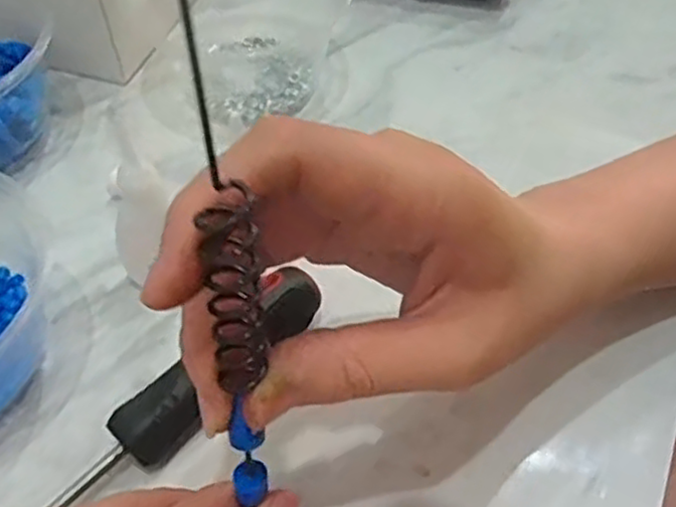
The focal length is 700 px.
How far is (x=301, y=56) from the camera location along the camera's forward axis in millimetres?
414

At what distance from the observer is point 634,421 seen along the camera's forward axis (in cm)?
27.6

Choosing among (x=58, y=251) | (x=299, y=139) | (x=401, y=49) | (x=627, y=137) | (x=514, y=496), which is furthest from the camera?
(x=401, y=49)

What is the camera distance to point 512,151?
0.384 m

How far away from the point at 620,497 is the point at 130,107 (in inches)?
12.42

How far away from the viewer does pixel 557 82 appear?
16.08 inches

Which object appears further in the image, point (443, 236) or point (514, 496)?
point (514, 496)

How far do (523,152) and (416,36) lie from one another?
0.107 meters

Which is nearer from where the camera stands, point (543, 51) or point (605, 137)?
point (605, 137)

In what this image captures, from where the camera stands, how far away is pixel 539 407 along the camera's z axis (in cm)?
28.4

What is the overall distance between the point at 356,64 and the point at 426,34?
53 mm

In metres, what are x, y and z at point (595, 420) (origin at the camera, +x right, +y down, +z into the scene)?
(0.104, 0.067, 0.277)

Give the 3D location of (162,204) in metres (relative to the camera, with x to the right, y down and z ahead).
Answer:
(-0.069, -0.020, 0.281)

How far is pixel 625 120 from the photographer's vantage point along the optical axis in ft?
1.269

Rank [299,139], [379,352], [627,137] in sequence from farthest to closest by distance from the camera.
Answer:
[627,137], [379,352], [299,139]

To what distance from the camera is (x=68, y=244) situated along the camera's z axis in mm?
338

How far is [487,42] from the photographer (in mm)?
428

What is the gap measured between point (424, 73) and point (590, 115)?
0.099 m

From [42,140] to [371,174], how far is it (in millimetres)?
278

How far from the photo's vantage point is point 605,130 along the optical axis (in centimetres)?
38.3

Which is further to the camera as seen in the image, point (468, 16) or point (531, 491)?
point (468, 16)

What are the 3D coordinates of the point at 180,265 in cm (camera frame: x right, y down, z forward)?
(-3.3, 0.2, 14.8)

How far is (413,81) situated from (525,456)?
22.8 centimetres
